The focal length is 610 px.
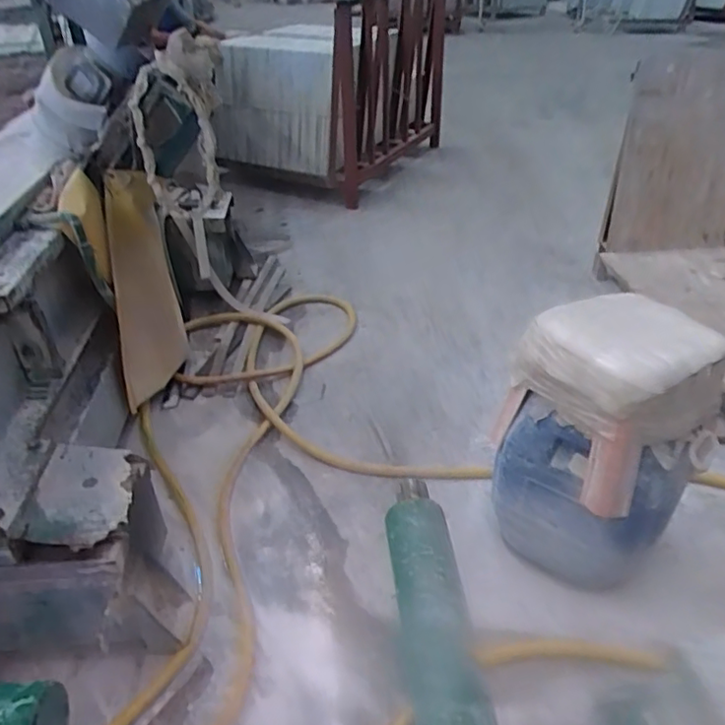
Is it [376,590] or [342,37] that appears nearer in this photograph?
[376,590]

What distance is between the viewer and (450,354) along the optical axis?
7.385 feet

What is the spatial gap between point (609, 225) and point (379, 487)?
4.766ft

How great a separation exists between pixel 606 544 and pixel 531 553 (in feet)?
0.751

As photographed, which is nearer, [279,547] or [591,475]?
[591,475]

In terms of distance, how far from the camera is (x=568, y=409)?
122.2 centimetres

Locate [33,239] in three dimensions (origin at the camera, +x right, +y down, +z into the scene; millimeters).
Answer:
(-757, -283, 1400)

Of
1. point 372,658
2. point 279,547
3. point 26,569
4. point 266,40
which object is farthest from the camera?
point 266,40

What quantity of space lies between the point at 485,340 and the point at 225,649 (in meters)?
1.477

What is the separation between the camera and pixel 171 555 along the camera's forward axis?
1.504 m

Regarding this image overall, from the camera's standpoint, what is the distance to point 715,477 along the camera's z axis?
1.717m

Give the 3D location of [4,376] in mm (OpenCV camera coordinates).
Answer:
(-773, 31, 1311)

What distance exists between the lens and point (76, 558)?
115.2cm

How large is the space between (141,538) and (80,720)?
363 mm

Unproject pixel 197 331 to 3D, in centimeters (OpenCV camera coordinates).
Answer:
(-62.1, -11.7, 228.5)

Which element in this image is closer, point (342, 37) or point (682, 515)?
point (682, 515)

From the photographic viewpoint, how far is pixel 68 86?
4.812ft

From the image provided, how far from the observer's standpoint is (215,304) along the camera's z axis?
2434 millimetres

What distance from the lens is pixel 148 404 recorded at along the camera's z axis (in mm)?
1887

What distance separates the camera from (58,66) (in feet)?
4.685

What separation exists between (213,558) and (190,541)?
11.2 centimetres

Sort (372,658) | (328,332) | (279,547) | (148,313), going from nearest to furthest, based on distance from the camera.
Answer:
(372,658) → (279,547) → (148,313) → (328,332)

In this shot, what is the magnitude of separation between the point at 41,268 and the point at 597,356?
1186mm
